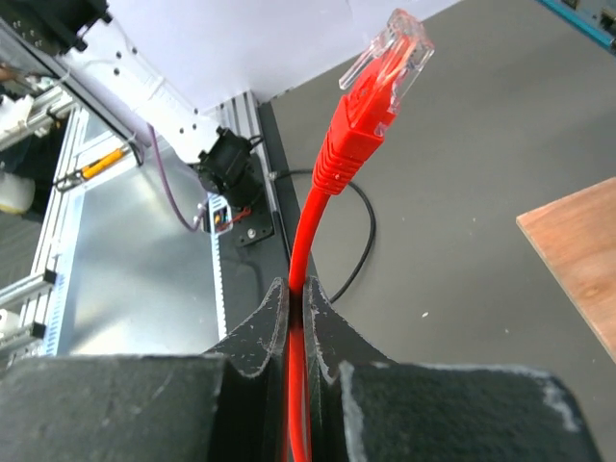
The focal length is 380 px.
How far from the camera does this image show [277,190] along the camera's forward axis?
66.6 cm

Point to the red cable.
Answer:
(307,241)

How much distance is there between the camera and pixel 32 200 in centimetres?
146.5

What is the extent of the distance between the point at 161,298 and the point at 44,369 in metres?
0.655

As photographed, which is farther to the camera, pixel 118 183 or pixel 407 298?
pixel 118 183

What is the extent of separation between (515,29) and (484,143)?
248 millimetres

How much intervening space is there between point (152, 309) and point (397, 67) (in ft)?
2.112

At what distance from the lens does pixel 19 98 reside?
49.64 inches

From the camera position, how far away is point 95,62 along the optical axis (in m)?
0.428

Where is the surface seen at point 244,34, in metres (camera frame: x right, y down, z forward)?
(-0.127, -0.402, 0.753)

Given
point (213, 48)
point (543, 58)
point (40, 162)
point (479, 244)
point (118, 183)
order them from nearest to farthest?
point (479, 244)
point (543, 58)
point (213, 48)
point (118, 183)
point (40, 162)

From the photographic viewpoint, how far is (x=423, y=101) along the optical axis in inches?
24.72

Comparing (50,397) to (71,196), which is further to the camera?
(71,196)

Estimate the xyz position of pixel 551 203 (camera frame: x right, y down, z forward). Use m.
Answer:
(0.297, -0.037, 0.456)

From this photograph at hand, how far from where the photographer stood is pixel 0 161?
1269mm

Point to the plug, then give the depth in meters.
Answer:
[389,53], 0.086 meters

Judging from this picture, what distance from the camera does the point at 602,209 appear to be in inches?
16.87

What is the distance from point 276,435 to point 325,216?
53.8cm

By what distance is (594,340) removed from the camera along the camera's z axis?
38.1 cm
